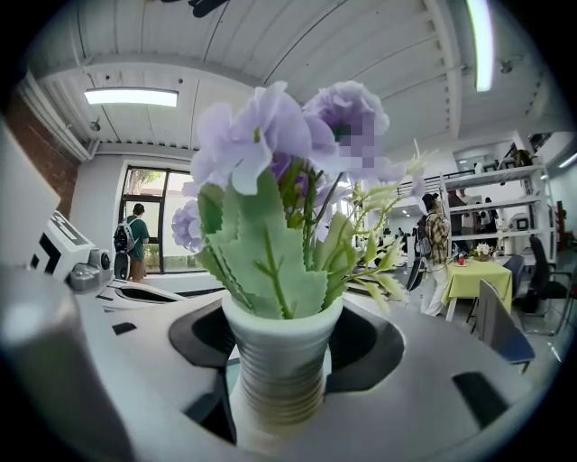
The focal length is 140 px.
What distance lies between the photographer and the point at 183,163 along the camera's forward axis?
7.174 feet

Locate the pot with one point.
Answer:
(281, 371)

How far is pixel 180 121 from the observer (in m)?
1.429

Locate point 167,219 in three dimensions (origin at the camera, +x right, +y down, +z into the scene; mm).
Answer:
(-2394, -174, 2197)

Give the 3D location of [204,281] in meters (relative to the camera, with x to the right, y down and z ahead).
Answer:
(-1.578, 1.015, 2.256)

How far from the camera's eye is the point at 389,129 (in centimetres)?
166.0

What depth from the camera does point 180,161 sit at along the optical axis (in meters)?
2.154

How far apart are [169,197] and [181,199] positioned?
25.4cm

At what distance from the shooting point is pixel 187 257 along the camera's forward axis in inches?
94.36

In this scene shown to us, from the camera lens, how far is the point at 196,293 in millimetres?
2140

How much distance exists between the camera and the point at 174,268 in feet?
7.280

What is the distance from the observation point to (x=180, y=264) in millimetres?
2301
